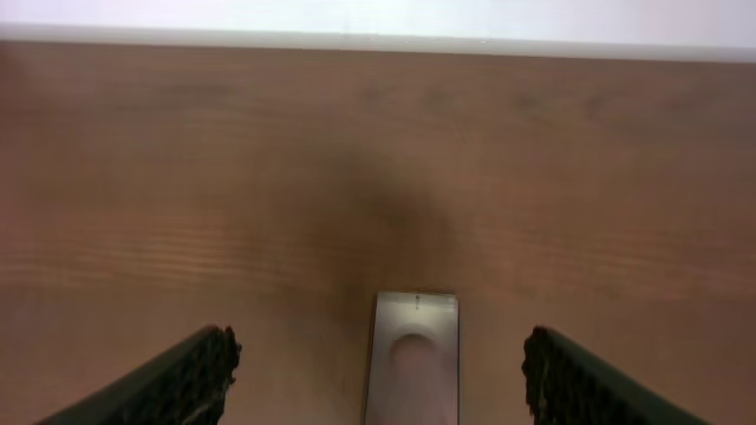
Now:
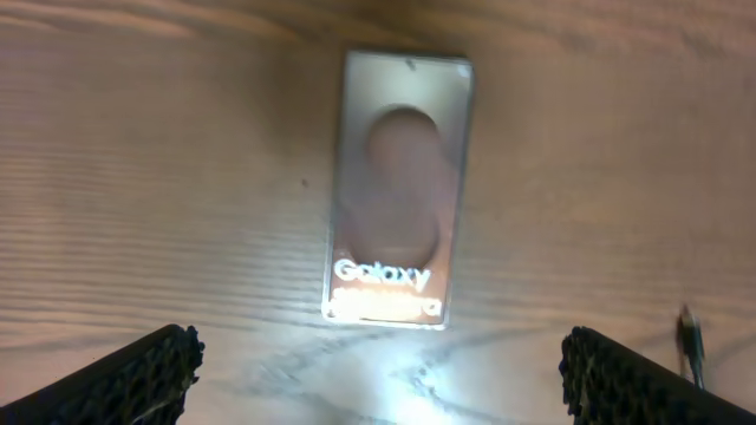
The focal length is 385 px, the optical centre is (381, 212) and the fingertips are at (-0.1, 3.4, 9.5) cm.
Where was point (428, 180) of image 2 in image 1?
[434, 386]
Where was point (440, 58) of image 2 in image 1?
[438, 301]
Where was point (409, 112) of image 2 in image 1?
[417, 338]
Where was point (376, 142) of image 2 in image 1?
[396, 357]
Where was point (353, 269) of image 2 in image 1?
out of view
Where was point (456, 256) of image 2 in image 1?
out of view
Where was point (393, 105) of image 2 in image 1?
[407, 332]
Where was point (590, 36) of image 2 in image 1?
[533, 287]
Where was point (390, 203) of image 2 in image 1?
[407, 406]
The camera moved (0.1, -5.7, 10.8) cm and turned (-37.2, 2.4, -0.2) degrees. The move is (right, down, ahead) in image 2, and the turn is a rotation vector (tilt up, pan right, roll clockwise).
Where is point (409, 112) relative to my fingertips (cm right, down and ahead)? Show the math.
Match in image 1: (417, 338)
Lens distortion: small
With the camera's turn undone = (417, 338) rotated by (37.2, -2.4, 0.2) degrees = (400, 79)
Parallax in y = 79 - 112 = -33 px
Pixels from centre = 79 - 212 = -133 px
Depth = (focal length · move down - pixels from centre · move ahead) / parallax = (385 · (-5.7) - (-133) · 10.8) / (-33) = (-2194.5 - (-1436.4)) / (-33) = -758.1 / (-33) = 23.0 cm
Right of the camera = (x - centre x) · depth / focal length = (409 - 381) · 23.0 / 385 = 1.7 cm
Down from the camera = (y - centre y) · depth / focal length = (112 - 212) · 23.0 / 385 = -6.0 cm
From the fingertips = (right, down, depth) - fingertips = (1.7, -6.0, 23.0) - (-0.1, 3.4, 9.5) = (1.8, -9.4, 13.5) cm
Between the fingers? no
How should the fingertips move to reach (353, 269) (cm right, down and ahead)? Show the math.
Match in image 1: out of view, so can't triangulate
Estimated depth ≈ 23.6 cm
Right of the camera = (x - centre x) · depth / focal length = (353 - 381) · 23.6 / 385 = -1.7 cm
Down from the camera = (y - centre y) · depth / focal length = (269 - 212) · 23.6 / 385 = 3.5 cm
From the fingertips = (right, down, depth) - fingertips = (-1.7, 3.5, 23.6) - (-0.1, 3.4, 9.5) = (-1.6, 0.1, 14.1) cm
Between the fingers? no
